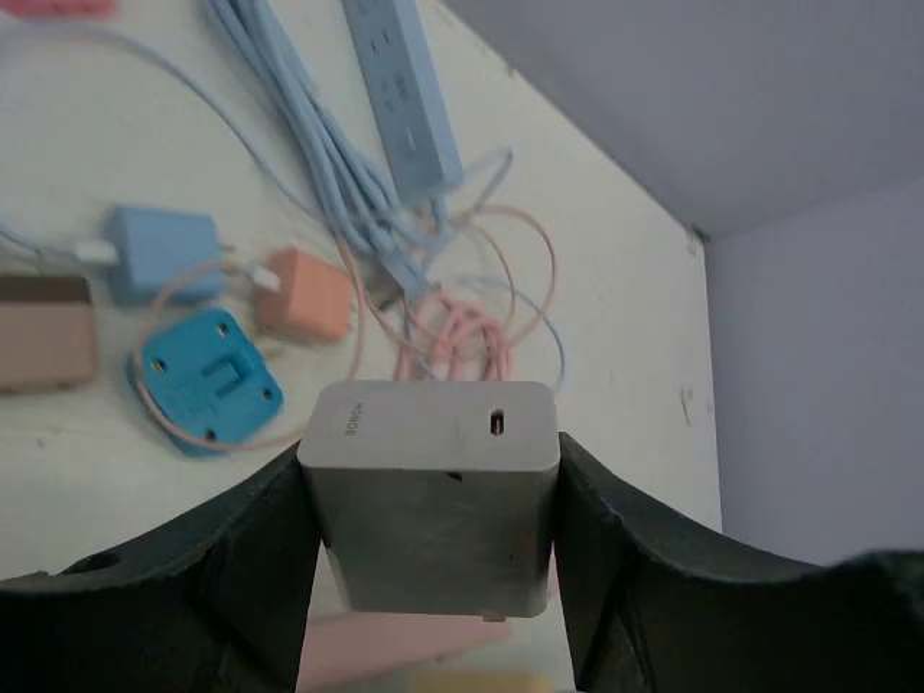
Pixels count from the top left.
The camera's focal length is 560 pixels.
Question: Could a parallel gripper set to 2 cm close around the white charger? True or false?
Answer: false

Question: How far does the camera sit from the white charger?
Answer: 11.6 cm

